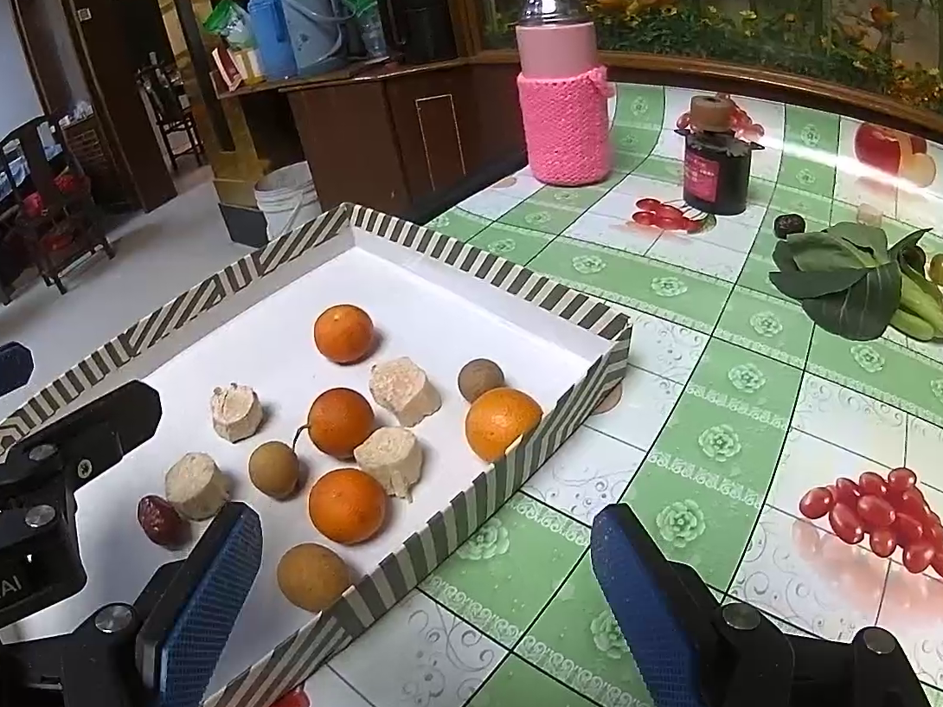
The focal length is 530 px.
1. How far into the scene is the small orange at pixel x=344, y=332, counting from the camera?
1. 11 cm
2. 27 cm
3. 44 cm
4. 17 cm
2
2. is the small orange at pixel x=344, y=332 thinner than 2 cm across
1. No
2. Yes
1
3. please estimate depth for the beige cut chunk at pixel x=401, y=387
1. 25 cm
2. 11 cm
1
